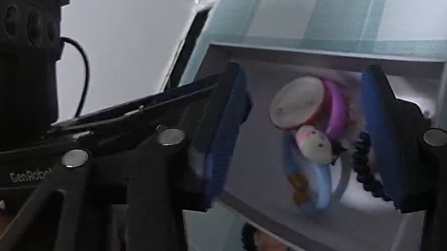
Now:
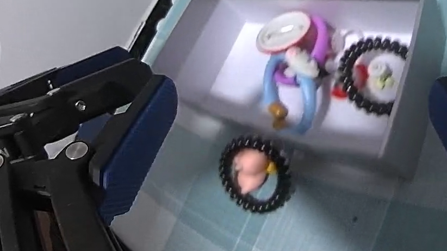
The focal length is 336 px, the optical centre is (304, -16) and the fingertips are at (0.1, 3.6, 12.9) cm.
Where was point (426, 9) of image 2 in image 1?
out of view
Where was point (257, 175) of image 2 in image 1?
[279, 247]
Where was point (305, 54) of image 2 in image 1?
[317, 135]
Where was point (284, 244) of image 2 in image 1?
out of view
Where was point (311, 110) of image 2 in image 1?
[327, 190]
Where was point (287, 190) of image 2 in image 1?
out of view
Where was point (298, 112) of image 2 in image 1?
[316, 189]
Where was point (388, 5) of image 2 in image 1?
[408, 79]
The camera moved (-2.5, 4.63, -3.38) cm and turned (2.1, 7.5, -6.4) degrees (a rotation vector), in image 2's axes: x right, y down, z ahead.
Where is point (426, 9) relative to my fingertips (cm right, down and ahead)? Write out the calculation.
Same point in image 1: out of view, so can't triangulate
Estimated depth ≈ 15.4 cm
Right of the camera ≈ 5.9 cm
Down from the camera ≈ 1.2 cm
From the fingertips = (right, down, depth) - fingertips = (5.9, 1.2, 15.4) - (0.1, 3.6, 12.9) = (5.8, -2.4, 2.5) cm
Between the fingers? no
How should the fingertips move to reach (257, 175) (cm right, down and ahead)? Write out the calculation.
Same point in image 1: (279, 247)
Lens distortion: too large to triangulate
Estimated depth ≈ 18.4 cm
Right of the camera ≈ -2.9 cm
Down from the camera ≈ 12.0 cm
From the fingertips = (right, down, depth) - fingertips = (-2.9, 12.0, 18.4) - (0.1, 3.6, 12.9) = (-3.0, 8.4, 5.5) cm
Between the fingers? no
